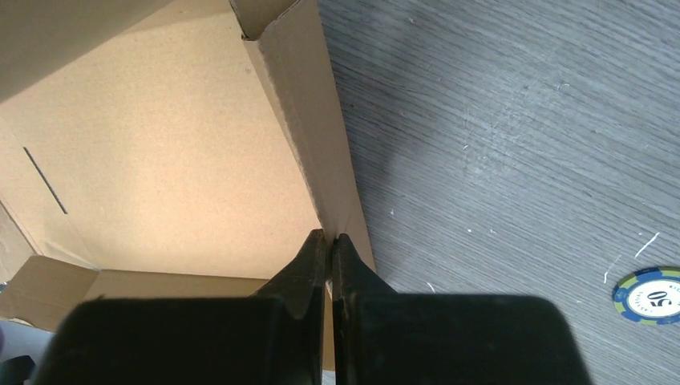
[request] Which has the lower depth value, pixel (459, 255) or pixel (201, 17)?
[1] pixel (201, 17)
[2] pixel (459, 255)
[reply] 1
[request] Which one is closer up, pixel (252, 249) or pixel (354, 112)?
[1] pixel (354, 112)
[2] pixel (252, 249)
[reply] 1
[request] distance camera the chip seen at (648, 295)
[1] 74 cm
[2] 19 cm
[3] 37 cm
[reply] 2
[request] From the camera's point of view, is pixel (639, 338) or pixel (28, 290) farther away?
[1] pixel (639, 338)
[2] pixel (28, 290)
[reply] 2
